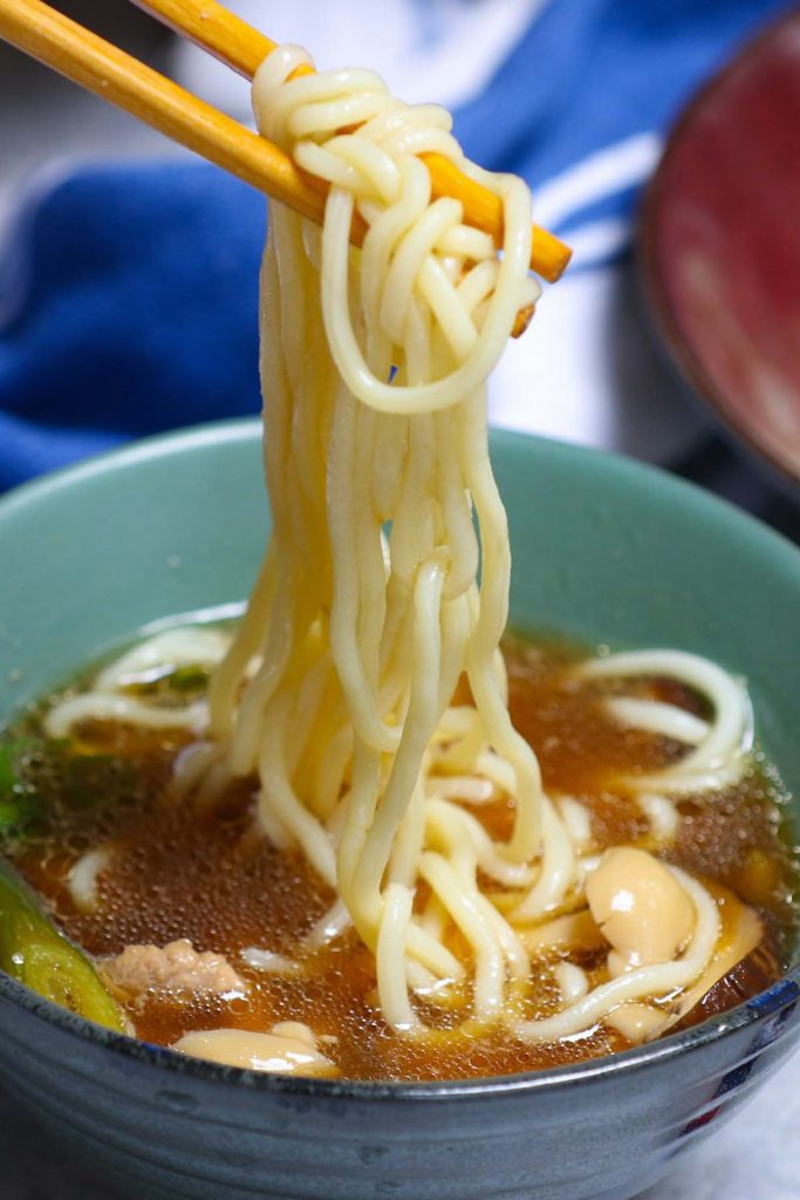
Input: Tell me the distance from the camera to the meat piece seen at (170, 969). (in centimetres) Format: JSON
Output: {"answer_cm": 37.0}
